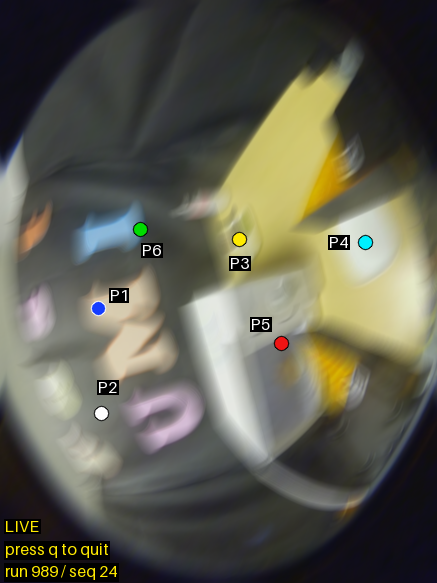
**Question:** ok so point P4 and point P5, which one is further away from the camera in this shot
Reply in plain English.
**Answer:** Point P5.

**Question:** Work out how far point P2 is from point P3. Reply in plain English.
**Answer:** Around 35.8 in, point to point.

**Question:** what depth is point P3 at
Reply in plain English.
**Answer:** Close to 24.4 in.

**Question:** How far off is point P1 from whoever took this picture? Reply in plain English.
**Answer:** About 23.3 in from the camera.

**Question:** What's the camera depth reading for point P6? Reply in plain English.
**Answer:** It's 26.8 in away.

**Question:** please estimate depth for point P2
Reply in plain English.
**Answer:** Point P2 sits about 20.4 in away.

